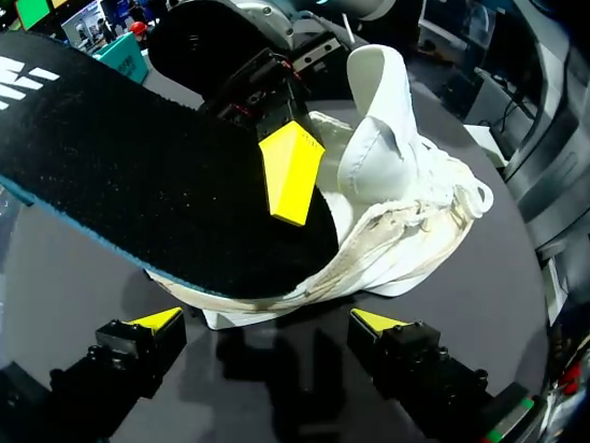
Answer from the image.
Is it the case that the shoe @ (x=403, y=220) is closer to the camera than the spot at pixel (x=202, y=210)? Answer: no
please estimate depth for the spot at pixel (x=261, y=340) Answer: ~16.2 cm
Need depth of the spot at pixel (x=175, y=391) from the camera. Answer: ~13.5 cm
Is the spot at pixel (x=426, y=234) less than 23 cm out from the lens? Answer: yes
From the camera, how far is the spot at pixel (x=305, y=252)? Answer: ~10.3 cm
